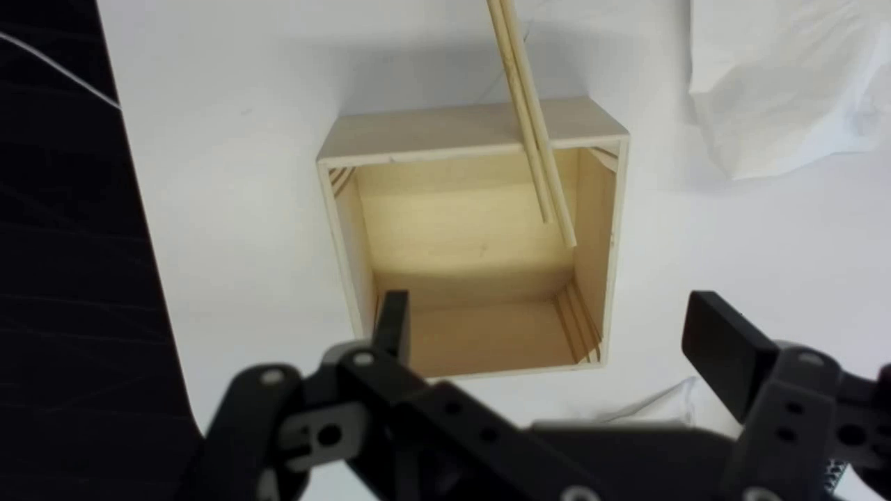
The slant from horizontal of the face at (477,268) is 1 deg.
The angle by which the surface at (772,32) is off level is 20 deg.
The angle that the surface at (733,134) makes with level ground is 78 deg.
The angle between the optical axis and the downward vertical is 31 deg.
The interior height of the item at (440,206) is 6.1 cm.
